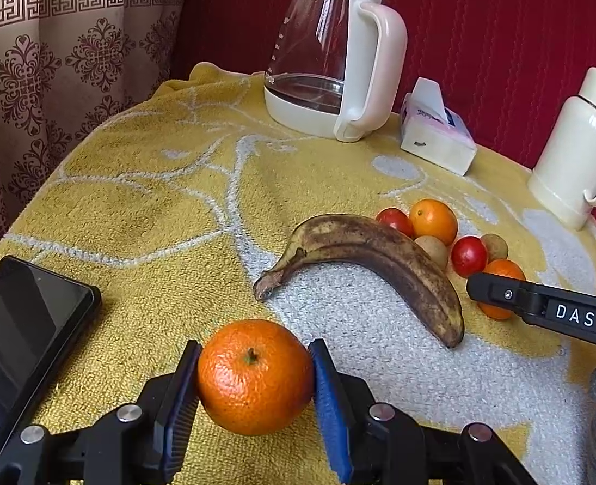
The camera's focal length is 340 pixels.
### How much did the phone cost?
I can't tell the phone's price from a photo.

### How far back from the lens is the surface at <332, 323>? Give it in centimeters. No need to be exact.
17 cm

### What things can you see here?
A banana, orange fruits, small red and brown round items, a phone, a glass jug, a tissue pack, a white container and a yellow towel.

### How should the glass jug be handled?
Hold it firmly by its handle and keep it upright, since glass can break.

### Which would the camera see as farther away: the tissue pack at <436, 130> or the yellow towel at <150, 209>?
the tissue pack

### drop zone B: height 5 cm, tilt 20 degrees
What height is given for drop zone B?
5 cm

### Tell me how far it is between the orange at <255, 376> and the banana at <373, 258>. Give it in centimeters. No need to be exact.
12 cm

### What depth does the camera see the surface at <213, 48> at? Give it in centimeters. No need to be exact.
84 cm

